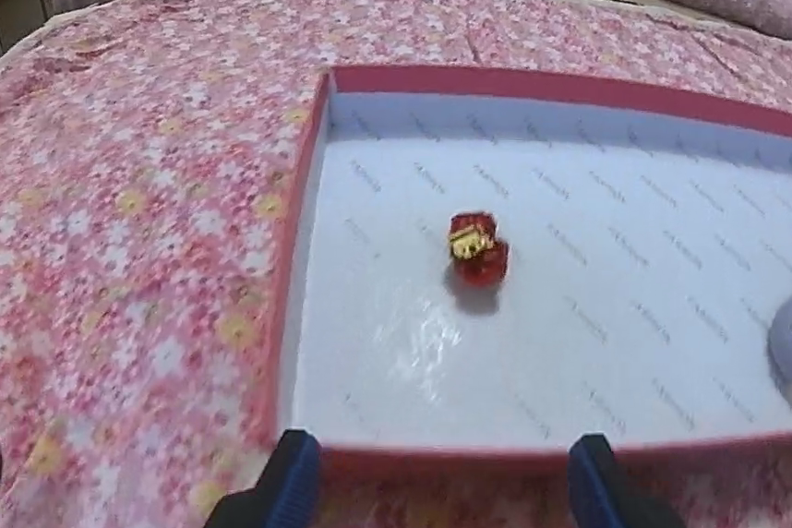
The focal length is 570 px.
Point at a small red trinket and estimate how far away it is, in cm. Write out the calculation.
Pixel: (481, 258)
Edges: (449, 249), (508, 249)
Apparent size = 508 − 449 = 59 px
Physical size ≈ 2.1 cm
Distance = focal length × physical size / apparent size = 570 × 2.1 / 59 = 20.3 cm
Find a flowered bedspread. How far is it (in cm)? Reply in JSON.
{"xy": [76, 237], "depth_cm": 20.4}
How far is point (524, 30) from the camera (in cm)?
38.9
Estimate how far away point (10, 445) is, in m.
0.14
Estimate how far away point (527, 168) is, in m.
0.25
